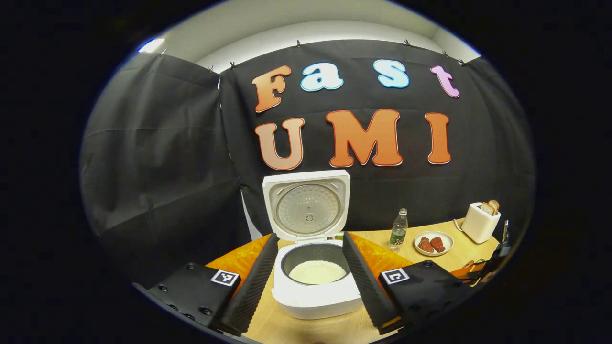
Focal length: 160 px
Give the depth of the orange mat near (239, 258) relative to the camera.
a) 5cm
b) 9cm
b) 9cm
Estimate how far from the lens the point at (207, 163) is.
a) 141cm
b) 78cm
b) 78cm
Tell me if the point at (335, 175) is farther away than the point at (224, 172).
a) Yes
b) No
b) No
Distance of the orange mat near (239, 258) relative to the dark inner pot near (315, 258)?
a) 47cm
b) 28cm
a) 47cm
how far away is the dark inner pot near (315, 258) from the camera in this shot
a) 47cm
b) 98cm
a) 47cm
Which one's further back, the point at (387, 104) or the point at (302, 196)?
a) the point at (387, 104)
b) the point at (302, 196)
a) the point at (387, 104)
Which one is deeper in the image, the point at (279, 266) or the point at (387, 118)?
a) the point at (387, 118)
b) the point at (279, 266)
a) the point at (387, 118)
